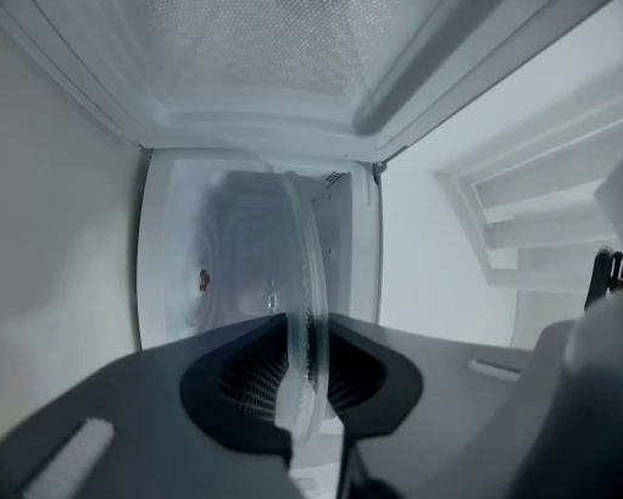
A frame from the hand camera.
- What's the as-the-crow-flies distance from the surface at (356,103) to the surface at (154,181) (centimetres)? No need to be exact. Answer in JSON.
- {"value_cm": 18}
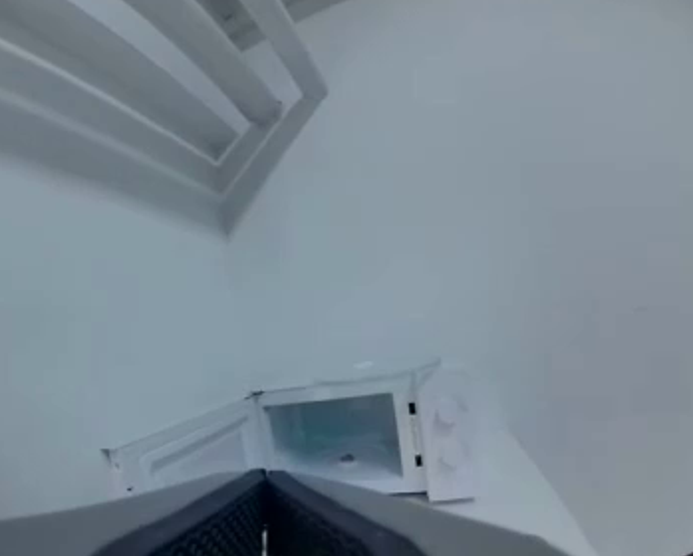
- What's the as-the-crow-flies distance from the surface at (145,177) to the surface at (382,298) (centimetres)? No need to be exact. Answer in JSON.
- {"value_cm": 82}
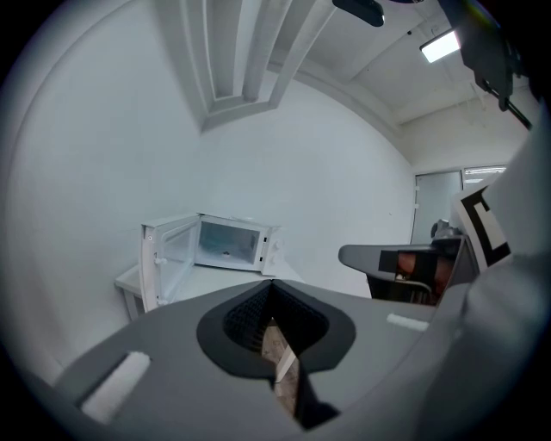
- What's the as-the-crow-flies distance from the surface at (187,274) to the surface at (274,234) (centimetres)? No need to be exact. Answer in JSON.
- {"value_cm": 41}
